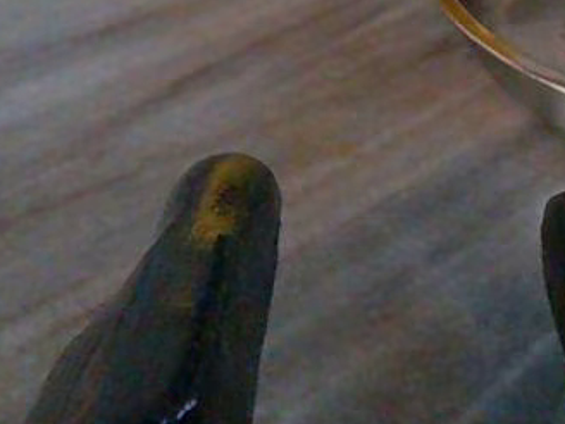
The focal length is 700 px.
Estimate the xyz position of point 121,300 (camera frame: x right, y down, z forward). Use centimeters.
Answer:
(-1.6, 0.9, 7.3)

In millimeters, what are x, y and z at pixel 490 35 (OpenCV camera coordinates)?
(50, -43, 162)

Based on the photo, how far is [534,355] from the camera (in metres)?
0.13

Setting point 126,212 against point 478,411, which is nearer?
point 478,411

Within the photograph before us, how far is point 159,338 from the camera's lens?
2.62 inches

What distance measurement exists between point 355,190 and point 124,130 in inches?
2.60

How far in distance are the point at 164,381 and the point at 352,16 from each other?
180 mm

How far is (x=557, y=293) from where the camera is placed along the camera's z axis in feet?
0.32

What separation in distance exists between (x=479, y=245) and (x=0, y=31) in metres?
0.17

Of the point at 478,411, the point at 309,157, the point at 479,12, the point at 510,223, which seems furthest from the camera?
the point at 479,12

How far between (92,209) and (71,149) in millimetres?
25

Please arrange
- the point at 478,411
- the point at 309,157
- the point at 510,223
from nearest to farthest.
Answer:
the point at 478,411 → the point at 510,223 → the point at 309,157

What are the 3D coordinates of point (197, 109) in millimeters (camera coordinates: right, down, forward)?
(-23, -28, 193)

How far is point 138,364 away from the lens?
0.07 metres

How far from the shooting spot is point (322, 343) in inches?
5.30

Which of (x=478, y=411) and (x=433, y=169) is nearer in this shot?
(x=478, y=411)

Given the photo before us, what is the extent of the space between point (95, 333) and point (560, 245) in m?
0.06

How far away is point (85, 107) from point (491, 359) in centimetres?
12.9

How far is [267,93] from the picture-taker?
0.639ft

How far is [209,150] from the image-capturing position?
179 mm

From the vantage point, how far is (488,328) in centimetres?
13.3

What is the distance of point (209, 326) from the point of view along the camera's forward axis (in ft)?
0.22
